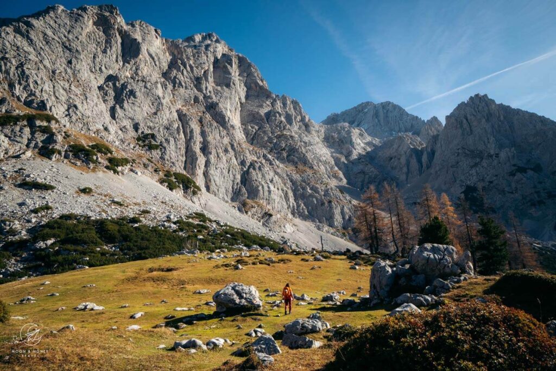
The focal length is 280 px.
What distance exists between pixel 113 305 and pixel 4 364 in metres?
22.1

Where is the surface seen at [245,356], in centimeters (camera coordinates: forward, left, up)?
(1295, 151, -787)

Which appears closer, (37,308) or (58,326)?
(58,326)

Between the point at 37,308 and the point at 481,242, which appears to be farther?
the point at 481,242

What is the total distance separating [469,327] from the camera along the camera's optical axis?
885 centimetres

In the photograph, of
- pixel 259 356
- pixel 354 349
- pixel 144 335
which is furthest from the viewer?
pixel 144 335

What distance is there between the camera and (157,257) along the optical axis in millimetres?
69750

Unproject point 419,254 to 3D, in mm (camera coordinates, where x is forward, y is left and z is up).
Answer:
(29375, -14837, -7177)

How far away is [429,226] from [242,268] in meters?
33.5

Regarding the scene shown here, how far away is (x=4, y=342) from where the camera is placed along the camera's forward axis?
12.2 metres

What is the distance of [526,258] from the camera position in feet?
213

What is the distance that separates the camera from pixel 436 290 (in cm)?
2527

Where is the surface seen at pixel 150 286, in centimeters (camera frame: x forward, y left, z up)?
(3931, 1781, -1416)

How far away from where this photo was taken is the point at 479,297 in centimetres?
2044

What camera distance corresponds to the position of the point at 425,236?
1960 inches

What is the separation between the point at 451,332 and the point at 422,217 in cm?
7373

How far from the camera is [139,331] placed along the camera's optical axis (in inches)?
684

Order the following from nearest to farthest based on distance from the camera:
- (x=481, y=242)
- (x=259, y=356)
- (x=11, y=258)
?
1. (x=259, y=356)
2. (x=481, y=242)
3. (x=11, y=258)

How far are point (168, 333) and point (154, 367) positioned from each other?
7127 millimetres

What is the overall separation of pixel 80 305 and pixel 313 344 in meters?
27.0

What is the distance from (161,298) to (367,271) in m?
36.3

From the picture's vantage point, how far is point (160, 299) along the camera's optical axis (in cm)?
3272

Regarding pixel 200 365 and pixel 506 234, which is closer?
pixel 200 365
